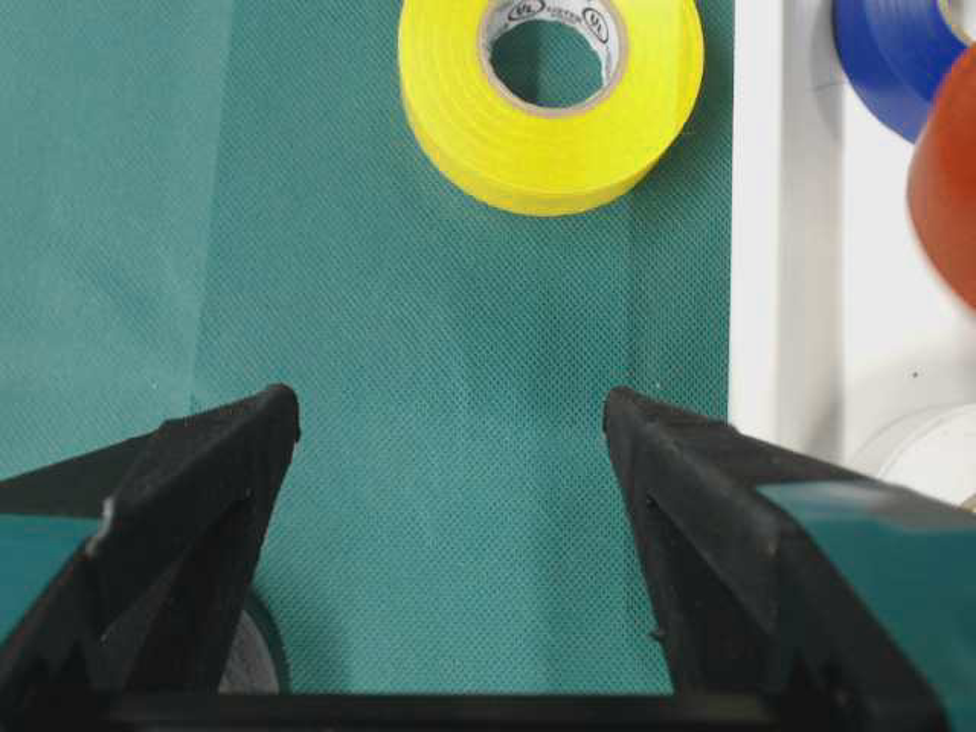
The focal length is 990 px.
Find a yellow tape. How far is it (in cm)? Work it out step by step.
Location: (537, 160)
Edge pixels: (406, 108), (693, 108)
Apparent span = 693 − 406 = 287 px
Physical span ≈ 6.9 cm
Depth = focal length × physical span ÷ apparent span = 990 × 6.9 ÷ 287 = 23.8 cm
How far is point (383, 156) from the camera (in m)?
0.253
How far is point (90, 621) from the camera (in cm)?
9.0
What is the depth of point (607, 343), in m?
0.251
